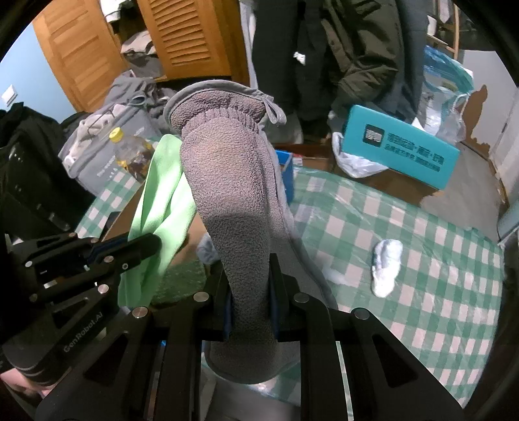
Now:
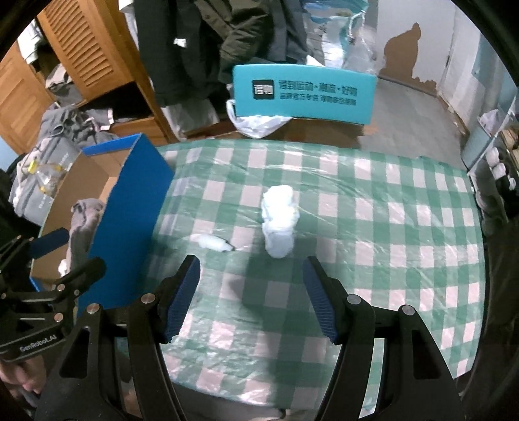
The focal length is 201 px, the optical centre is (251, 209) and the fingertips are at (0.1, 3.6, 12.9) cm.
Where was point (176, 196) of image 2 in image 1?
[299, 222]
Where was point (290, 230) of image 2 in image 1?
[394, 278]
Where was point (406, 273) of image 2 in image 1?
[448, 323]
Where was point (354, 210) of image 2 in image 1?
[429, 268]
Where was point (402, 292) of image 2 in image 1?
[442, 336]
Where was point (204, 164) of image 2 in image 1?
[327, 198]
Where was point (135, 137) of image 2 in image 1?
[286, 155]
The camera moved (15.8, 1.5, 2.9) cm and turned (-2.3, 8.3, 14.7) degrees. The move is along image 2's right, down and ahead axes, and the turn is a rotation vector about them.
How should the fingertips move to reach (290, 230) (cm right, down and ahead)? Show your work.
In image 1: (394, 278)
Lens distortion: too large to triangulate
Depth by eye: about 24.6 cm
Right of the camera = (x - centre x) * depth / focal length = (290 - 251) * 24.6 / 201 = 4.8 cm
Down from the camera = (y - centre y) * depth / focal length = (230 - 209) * 24.6 / 201 = 2.6 cm
Offset = (right, down, depth) - fingertips = (4.8, 2.6, 24.6) - (0.1, 3.6, 12.9) = (4.7, -1.0, 11.7) cm
Between the fingers? no
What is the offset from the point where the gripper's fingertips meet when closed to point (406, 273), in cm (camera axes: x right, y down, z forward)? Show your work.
In image 1: (448, 323)
Lens distortion: too large to triangulate
Depth by eye: about 21.8 cm
Right of the camera: about 22.8 cm
Down from the camera: about 9.5 cm
Offset = (right, down, depth) - fingertips = (22.8, 9.5, 21.8) - (0.1, 3.6, 12.9) = (22.7, 5.9, 8.9) cm
Between the fingers? no
